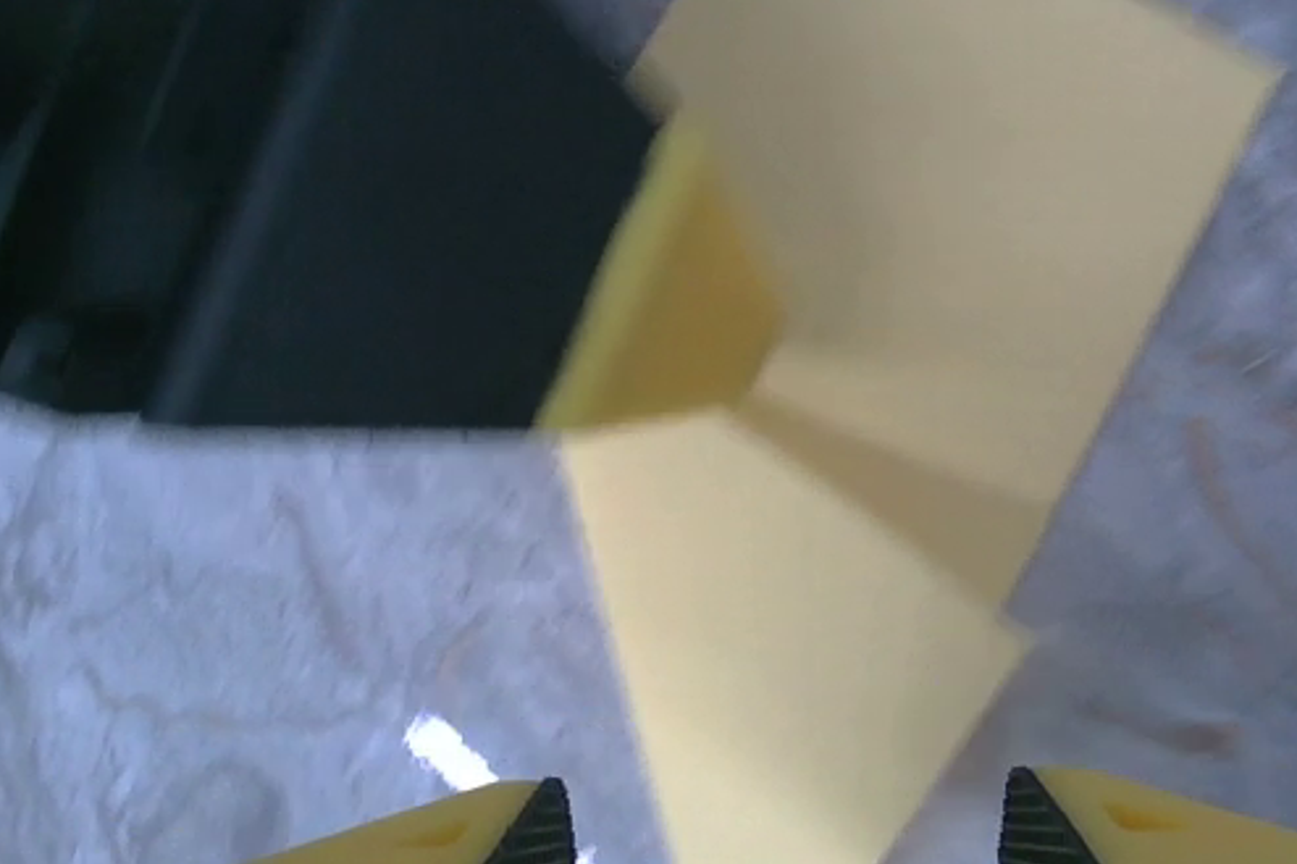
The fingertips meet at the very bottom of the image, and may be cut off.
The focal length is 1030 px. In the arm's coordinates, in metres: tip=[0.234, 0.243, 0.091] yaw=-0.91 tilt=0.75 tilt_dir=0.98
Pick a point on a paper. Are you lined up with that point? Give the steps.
Paper: pixel (809, 670)
Going straight down, the gripper lands at: (924, 772)
Offset right in the picture ≈ -0.019 m
Offset up in the picture ≈ 0.017 m
Picture right, in the arm's axes = (cos(yaw), sin(yaw)) = (cos(-0.91), sin(-0.91)) = (0.614, -0.790)
Picture up, in the arm's axes = (-sin(yaw), cos(yaw)) = (0.790, 0.614)
Move = offset right × picture right + offset up × picture up = -0.019 × (0.614, -0.790) + 0.017 × (0.790, 0.614) = (0.002, 0.025) m
New position = tip + move = (0.234, 0.243) + (0.002, 0.025) = (0.236, 0.268) m
Distance to move = √(0.002² + 0.025²) = 0.025 m
Lined up (within 0.02 m)? 0.025 ≥ 0.02, so no
